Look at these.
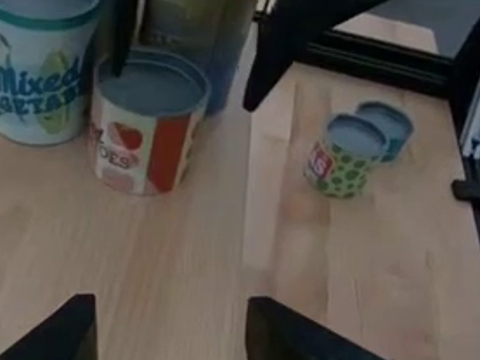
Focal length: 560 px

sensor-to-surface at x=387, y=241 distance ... 566 mm
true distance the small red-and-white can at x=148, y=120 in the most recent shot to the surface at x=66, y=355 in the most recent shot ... 227 mm
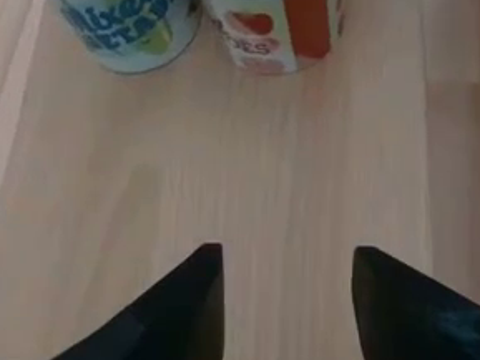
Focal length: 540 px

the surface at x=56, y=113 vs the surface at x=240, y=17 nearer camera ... the surface at x=240, y=17
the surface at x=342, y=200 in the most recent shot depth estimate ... 224 mm
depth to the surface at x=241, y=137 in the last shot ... 243 mm
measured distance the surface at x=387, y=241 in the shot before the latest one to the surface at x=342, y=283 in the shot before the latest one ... 79 mm
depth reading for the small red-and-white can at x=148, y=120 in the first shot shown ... 291 mm
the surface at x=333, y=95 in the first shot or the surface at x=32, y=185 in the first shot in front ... the surface at x=32, y=185 in the first shot
